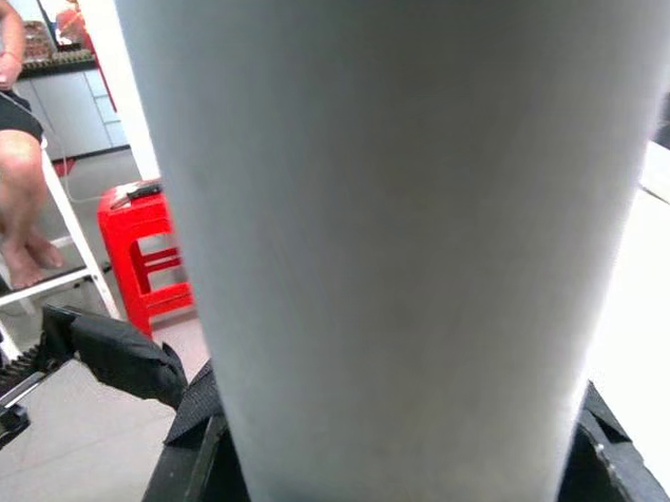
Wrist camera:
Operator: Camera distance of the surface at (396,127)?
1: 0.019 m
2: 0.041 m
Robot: 2: 0.041 m
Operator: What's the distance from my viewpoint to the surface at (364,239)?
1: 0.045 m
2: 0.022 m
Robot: 1: 0.045 m
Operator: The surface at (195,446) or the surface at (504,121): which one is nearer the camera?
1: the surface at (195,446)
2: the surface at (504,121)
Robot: 2: the surface at (504,121)
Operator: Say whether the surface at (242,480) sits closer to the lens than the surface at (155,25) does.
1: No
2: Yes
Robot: 1: No
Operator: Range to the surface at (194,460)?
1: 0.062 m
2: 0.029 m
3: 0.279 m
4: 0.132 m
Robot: 1: 0.062 m
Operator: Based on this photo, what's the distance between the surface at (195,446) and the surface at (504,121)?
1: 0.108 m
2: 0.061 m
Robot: 2: 0.061 m
